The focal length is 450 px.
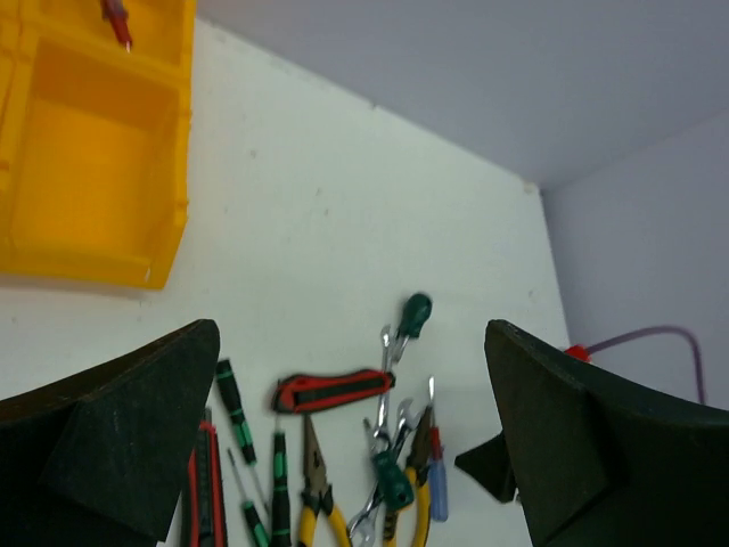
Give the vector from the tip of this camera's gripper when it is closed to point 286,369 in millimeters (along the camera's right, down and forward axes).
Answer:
(-75, 73, 294)

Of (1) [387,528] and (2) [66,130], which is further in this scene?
(1) [387,528]

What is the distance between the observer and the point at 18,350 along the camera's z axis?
31.7 centimetres

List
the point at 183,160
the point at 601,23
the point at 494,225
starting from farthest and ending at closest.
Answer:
the point at 494,225 → the point at 601,23 → the point at 183,160

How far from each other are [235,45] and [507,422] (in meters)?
0.548

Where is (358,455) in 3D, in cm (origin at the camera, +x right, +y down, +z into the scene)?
(-1.0, 18.4, 46.5)

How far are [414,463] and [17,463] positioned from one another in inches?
18.81

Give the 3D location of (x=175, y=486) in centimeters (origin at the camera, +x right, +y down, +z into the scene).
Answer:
(-5.1, 5.5, 11.7)

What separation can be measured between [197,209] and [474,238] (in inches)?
17.24

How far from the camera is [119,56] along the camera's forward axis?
0.348m

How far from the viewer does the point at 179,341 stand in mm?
120

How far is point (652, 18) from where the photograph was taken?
54.7 centimetres

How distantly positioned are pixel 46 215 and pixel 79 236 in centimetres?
2.7

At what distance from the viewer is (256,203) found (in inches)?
18.86

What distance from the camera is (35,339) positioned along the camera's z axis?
0.325 metres

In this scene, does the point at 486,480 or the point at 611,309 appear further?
the point at 611,309

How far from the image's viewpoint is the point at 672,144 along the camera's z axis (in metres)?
0.779

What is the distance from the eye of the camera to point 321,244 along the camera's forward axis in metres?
0.518

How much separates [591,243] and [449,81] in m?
0.446

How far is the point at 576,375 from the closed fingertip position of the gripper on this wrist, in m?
0.076

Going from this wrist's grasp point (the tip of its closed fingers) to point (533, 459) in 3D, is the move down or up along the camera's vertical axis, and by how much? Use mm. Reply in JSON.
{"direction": "down", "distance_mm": 27}

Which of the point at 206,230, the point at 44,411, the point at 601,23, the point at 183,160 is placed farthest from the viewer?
the point at 601,23

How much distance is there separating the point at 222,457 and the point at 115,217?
227 mm

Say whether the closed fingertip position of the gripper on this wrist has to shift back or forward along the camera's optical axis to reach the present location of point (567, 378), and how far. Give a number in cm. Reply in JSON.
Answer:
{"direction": "back", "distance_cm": 6.0}

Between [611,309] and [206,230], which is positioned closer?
[206,230]

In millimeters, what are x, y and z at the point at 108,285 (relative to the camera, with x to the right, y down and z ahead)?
(-214, 5, 365)

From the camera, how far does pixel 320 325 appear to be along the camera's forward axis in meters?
0.484
